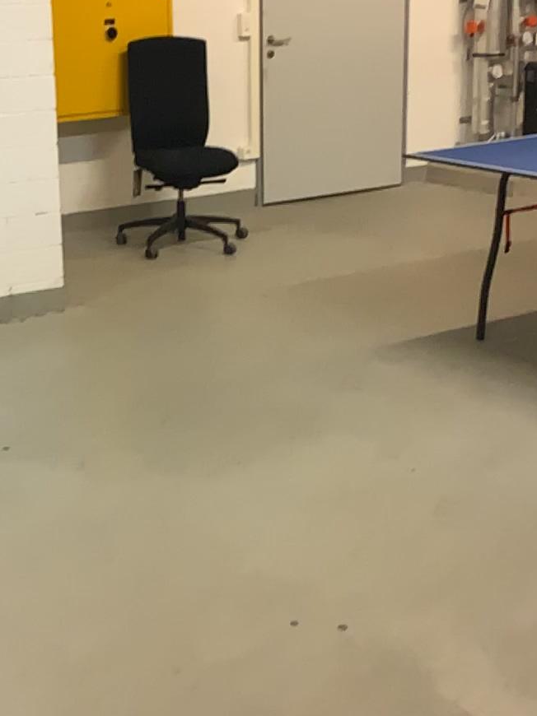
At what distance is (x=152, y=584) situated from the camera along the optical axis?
329 centimetres

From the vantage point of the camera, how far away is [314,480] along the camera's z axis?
392 centimetres

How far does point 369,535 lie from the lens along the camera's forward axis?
3.56 metres

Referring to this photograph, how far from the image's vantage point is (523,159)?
492 centimetres

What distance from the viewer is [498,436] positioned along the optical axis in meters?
4.24

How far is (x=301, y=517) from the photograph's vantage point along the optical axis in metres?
3.67

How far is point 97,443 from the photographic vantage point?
4.22 metres

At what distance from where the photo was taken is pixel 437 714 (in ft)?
9.06
